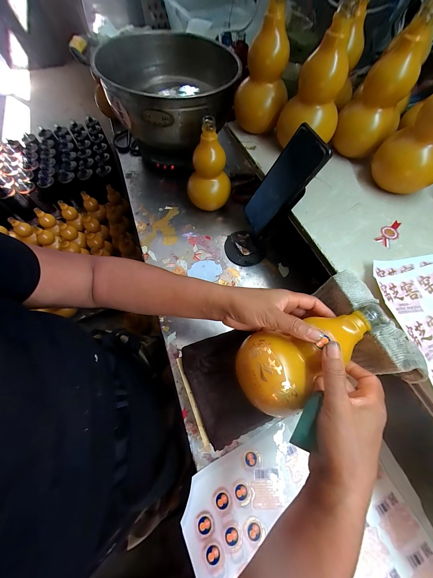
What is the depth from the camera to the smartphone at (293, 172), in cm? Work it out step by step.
Opposite edges: (319, 136), (251, 228)
Actual size across the line of sight ≈ 19.2 cm
Apparent size = √((319 − 251)² + (228 − 136)²) = 114 px
Focal length ≈ 210 px
Depth = focal length × actual size / apparent size = 210 × 19.2 / 114 = 35.4 cm
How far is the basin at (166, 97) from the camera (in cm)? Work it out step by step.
Opposite edges: (91, 65), (241, 65)
Actual size across the line of sight ≈ 36.5 cm
Apparent size = 241 − 91 = 150 px
Depth = focal length × actual size / apparent size = 210 × 36.5 / 150 = 51.1 cm
